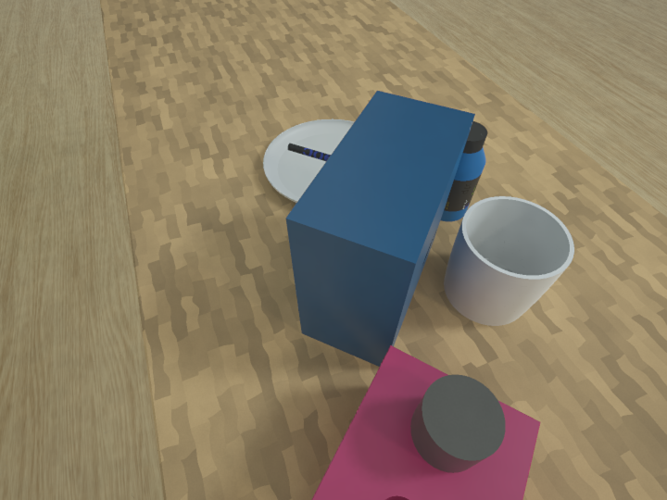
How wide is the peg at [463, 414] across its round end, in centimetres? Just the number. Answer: 3.8
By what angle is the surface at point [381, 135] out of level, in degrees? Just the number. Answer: 0
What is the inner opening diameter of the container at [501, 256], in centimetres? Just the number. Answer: 7.3
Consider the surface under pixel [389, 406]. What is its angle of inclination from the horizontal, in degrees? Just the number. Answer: 0
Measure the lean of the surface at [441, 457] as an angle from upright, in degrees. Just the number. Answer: 0
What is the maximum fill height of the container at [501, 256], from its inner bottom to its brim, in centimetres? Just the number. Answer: 7.3
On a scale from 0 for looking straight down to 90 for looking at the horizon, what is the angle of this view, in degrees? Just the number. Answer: 38
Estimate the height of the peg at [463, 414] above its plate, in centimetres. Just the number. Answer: 3.3
